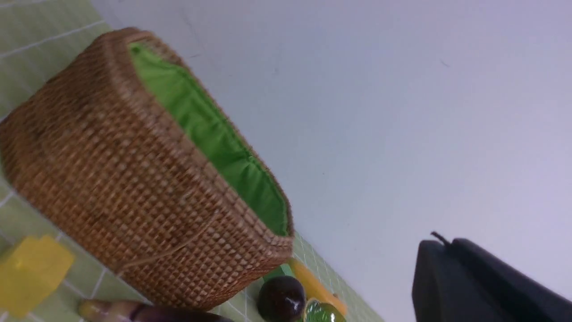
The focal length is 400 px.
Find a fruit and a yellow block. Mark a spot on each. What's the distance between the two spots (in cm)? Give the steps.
Fruit: at (280, 303), depth ≈ 52.3 cm
Yellow block: at (36, 263), depth ≈ 25.0 cm
Gap across the image ≈ 18.7 cm
Depth gap = 52.3 − 25.0 = 27.3 cm
Straight-line distance = √(gap across the image² + depth gap²) = √(18.7² + 27.3²) = 33.1 cm
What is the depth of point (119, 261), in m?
0.349
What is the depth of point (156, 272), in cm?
35.2
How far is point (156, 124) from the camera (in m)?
0.300
